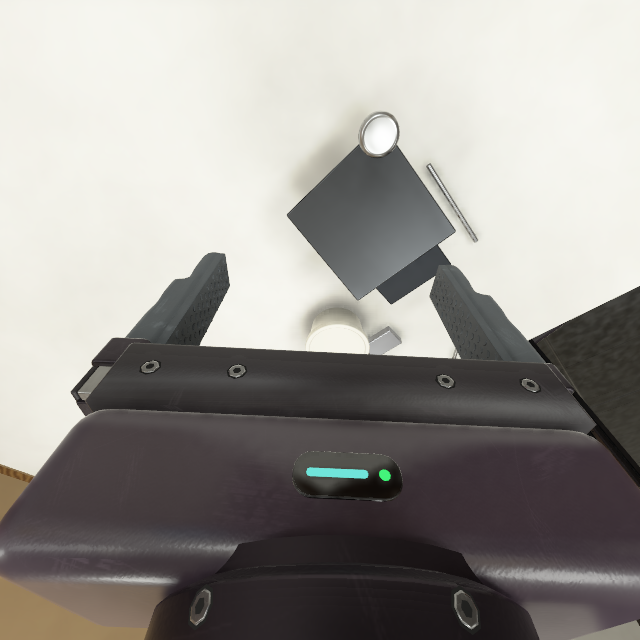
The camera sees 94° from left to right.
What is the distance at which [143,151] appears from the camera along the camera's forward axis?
1.112 feet

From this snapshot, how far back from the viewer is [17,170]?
35.4 cm

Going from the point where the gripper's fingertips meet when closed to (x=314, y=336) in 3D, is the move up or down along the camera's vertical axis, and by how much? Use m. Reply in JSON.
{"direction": "down", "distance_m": 0.048}

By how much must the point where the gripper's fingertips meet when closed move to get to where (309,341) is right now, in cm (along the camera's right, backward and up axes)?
(-2.1, -26.8, -5.5)

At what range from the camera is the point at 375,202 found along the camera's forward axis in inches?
11.31

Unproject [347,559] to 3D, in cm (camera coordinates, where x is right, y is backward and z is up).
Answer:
(0.4, -3.9, -3.1)

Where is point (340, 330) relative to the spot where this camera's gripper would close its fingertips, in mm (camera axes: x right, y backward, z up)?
(23, -257, -39)

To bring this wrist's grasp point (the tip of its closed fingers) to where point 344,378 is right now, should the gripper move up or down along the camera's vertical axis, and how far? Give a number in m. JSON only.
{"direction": "down", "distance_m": 0.038}

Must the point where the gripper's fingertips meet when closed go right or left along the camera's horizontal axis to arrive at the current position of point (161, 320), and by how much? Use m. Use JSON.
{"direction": "left", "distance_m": 0.062}

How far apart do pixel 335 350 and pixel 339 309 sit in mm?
62

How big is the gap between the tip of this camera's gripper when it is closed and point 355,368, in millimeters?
95

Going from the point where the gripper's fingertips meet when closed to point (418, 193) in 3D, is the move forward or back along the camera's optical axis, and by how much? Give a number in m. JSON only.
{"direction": "forward", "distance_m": 0.115}

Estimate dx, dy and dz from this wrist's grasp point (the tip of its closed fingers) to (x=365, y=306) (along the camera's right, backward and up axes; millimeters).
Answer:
(64, -296, -3)

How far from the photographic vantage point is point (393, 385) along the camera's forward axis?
0.232ft

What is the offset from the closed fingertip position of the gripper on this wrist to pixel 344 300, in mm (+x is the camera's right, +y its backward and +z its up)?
(31, -291, 5)

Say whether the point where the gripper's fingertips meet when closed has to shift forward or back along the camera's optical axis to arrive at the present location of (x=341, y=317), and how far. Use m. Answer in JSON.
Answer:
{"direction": "forward", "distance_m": 0.272}

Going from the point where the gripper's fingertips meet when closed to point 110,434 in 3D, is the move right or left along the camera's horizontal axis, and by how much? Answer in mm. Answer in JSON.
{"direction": "left", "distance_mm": 46}

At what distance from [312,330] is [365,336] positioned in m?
0.076

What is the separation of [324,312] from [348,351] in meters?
0.069

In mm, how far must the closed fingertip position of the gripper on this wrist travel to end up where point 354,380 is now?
98
